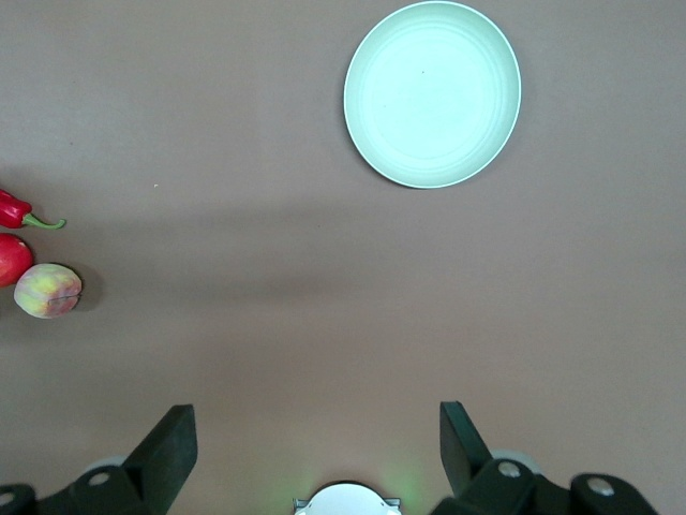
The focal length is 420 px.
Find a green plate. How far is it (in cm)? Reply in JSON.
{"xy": [432, 94], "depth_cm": 54.3}
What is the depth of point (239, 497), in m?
0.723
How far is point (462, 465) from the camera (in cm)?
12.0
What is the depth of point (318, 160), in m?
0.571
